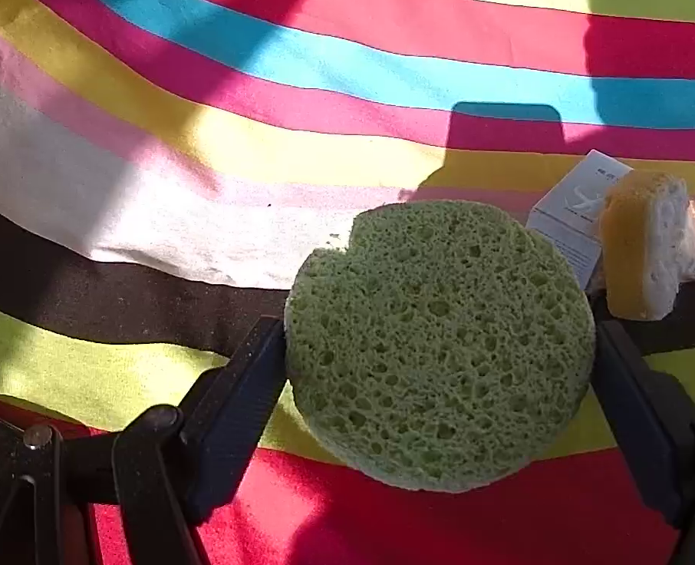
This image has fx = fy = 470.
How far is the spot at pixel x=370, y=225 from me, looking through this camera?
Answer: 115 millimeters.
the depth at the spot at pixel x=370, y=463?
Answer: 101 millimeters.
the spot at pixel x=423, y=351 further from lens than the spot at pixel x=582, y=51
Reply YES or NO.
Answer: NO.
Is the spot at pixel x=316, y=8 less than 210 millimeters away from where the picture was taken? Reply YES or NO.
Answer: NO.
